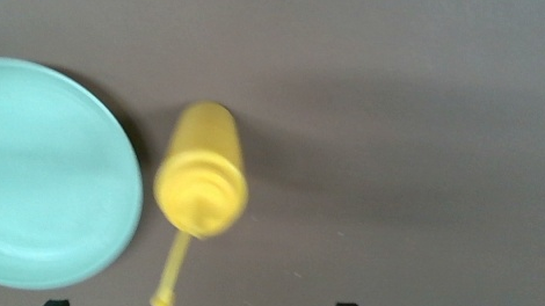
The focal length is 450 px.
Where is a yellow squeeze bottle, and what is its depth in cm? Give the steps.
Position in the image: (200, 182)
Edges: (161, 206), (243, 209)
Size in pixels = √((243 - 161)² + (209 - 206)²) = 82 px
Actual size ≈ 4.3 cm
Distance from the camera = focal length × actual size / size in pixels = 450 × 4.3 / 82 = 23.6 cm
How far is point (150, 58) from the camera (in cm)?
35.7
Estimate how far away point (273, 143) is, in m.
0.380
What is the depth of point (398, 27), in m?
0.351
